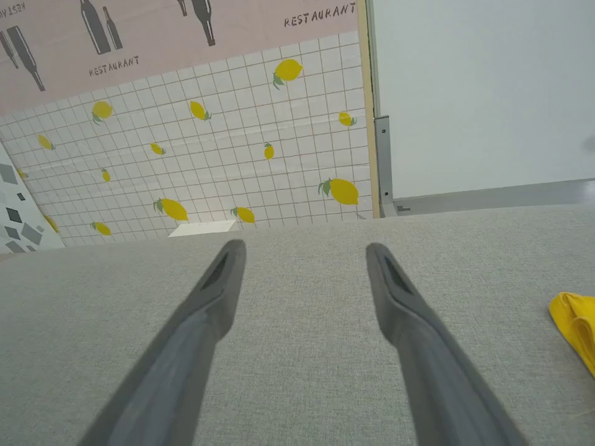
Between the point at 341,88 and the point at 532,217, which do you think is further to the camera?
the point at 341,88

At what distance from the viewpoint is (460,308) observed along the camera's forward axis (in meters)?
0.25

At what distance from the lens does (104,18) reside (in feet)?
2.61

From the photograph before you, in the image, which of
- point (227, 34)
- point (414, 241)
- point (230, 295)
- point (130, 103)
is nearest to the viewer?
point (230, 295)

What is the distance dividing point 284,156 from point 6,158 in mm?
1045

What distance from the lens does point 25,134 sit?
1.01m

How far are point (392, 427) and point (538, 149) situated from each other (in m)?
1.10

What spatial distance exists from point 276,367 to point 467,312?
156 mm

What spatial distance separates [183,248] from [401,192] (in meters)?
0.86

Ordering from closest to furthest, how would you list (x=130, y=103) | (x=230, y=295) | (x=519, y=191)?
(x=230, y=295) < (x=130, y=103) < (x=519, y=191)

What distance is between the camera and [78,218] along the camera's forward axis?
1167 millimetres

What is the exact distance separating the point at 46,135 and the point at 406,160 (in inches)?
48.09

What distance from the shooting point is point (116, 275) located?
40.3 cm

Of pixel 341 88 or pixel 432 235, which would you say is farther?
pixel 341 88

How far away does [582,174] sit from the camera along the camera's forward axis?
0.96 m

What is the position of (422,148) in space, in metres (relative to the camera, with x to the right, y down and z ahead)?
(0.413, -0.247, 1.007)

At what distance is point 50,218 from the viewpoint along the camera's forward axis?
1.19m

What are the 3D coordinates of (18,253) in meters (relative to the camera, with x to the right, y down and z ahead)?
(-1.279, 0.138, 1.347)

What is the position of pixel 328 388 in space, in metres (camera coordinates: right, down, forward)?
(0.021, 0.113, 0.208)

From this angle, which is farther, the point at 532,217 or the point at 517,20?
the point at 517,20

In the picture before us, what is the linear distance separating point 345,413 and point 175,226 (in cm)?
103.8

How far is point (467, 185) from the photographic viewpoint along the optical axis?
1043 millimetres

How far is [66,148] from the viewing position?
101.5 cm
